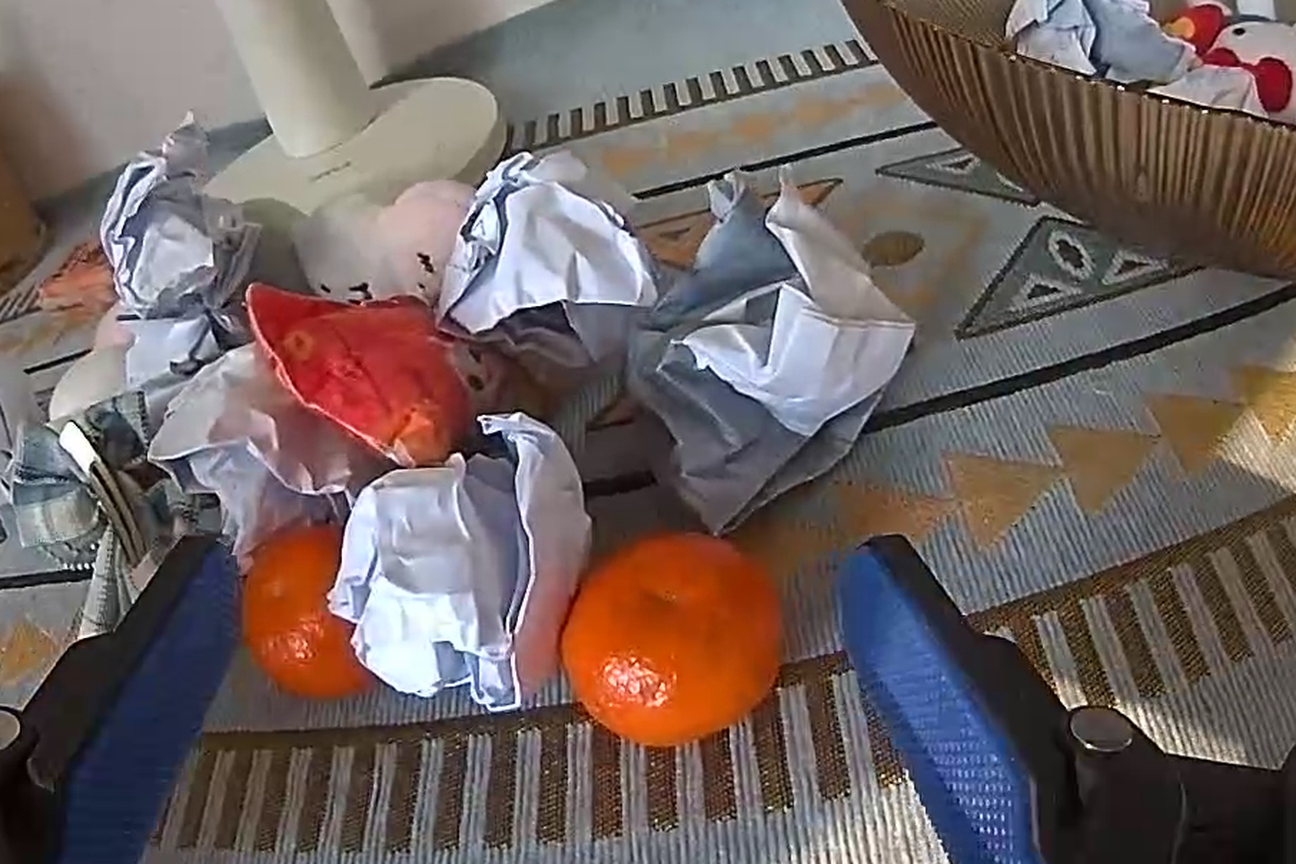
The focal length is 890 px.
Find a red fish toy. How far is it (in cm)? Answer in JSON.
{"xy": [369, 364], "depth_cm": 17.8}
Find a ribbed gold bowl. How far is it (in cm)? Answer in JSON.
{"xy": [1228, 170], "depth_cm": 12.9}
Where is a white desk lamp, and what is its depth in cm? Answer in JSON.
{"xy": [298, 99], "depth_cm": 38.4}
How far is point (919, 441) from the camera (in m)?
0.191
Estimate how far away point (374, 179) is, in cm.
35.3
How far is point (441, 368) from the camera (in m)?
0.181
